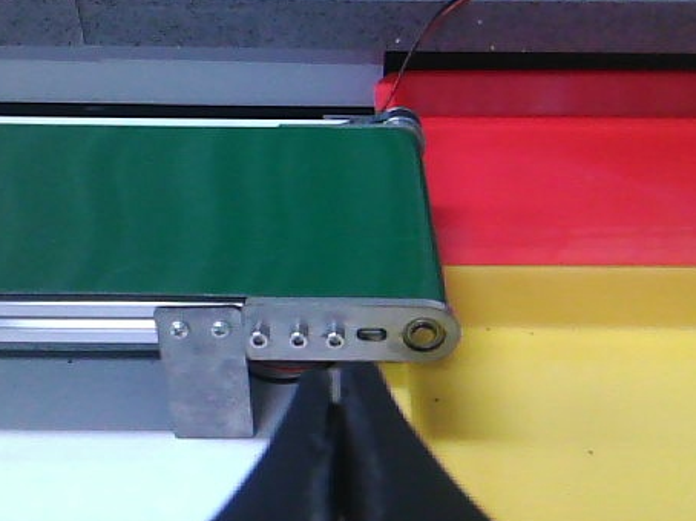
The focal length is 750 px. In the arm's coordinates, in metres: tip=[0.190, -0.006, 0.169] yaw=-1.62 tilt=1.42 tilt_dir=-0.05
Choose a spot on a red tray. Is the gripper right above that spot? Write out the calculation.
Red tray: at (557, 167)
Where the gripper would land: below the image
Gap right in the image ≈ 0.143 m
Gap up in the image ≈ 0.381 m
Image right, in the arm's axes = (cos(yaw), sin(yaw)) = (cos(-1.62), sin(-1.62)) = (-0.049, -0.999)
Image up, in the arm's axes = (-sin(yaw), cos(yaw)) = (0.999, -0.049)
Move = gap right × image right + gap up × image up = 0.143 × (-0.049, -0.999) + 0.381 × (0.999, -0.049) = (0.374, -0.162) m
New position = tip + move = (0.190, -0.006) + (0.374, -0.162) = (0.564, -0.168) m
Length of the move = √(0.374² + (-0.162)²) = 0.408 m
Lined up (within 0.02 m)? 0.408 ≥ 0.02, so no
